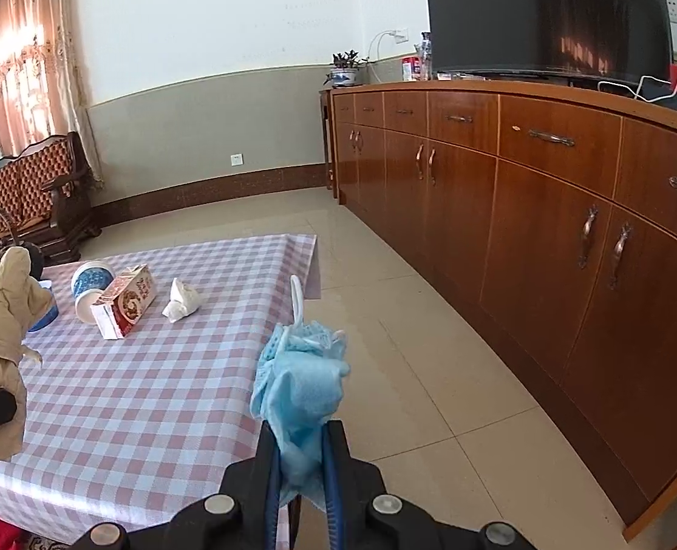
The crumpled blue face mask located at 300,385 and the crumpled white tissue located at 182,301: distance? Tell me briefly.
roughly 14.2 inches
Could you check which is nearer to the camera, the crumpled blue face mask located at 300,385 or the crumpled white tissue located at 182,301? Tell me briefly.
The crumpled blue face mask.
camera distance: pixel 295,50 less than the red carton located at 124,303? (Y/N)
N
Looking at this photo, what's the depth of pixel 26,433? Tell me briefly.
Looks like 9.8 inches.
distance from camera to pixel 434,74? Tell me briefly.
Pixel 434,74 sits about 60.5 inches away.
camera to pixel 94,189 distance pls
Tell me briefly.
93.1 inches.
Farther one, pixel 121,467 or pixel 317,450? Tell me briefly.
Probably pixel 121,467.
